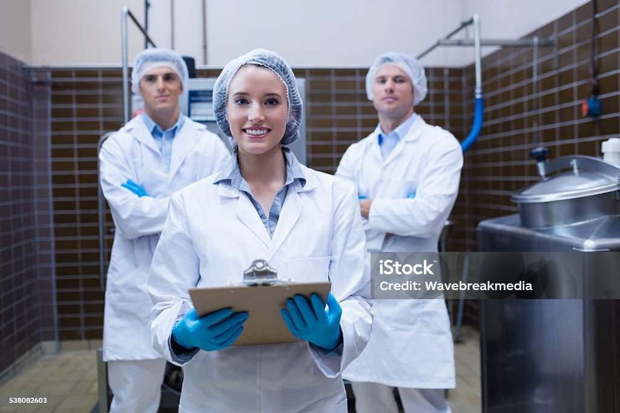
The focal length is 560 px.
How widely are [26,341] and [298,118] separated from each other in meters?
2.40

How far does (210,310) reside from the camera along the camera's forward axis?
0.93 metres

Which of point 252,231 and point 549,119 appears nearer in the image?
point 252,231

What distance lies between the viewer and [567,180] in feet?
5.68

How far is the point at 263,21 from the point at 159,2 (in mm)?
514

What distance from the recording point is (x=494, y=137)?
330 centimetres

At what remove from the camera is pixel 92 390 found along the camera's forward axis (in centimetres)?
270

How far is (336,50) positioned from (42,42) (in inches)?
57.8

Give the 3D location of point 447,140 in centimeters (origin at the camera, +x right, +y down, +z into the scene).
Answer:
(49, -24, 197)

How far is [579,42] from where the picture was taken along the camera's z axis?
8.03 feet

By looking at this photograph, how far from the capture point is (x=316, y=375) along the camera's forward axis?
1104mm

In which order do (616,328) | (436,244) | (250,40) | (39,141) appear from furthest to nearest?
(39,141), (250,40), (436,244), (616,328)

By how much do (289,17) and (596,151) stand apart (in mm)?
1545

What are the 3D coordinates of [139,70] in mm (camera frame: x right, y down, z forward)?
(-647, -516, 2105)

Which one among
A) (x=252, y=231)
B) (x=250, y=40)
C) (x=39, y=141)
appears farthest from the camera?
(x=39, y=141)

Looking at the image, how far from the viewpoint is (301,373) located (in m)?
1.09

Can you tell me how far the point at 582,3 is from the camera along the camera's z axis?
2416mm

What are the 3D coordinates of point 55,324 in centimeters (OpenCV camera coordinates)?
(-151, 70, 329)

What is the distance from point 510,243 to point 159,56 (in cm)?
142

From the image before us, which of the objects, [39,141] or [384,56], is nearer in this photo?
[384,56]

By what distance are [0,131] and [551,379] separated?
8.41ft

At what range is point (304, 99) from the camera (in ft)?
8.81

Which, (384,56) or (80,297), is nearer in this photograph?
(384,56)
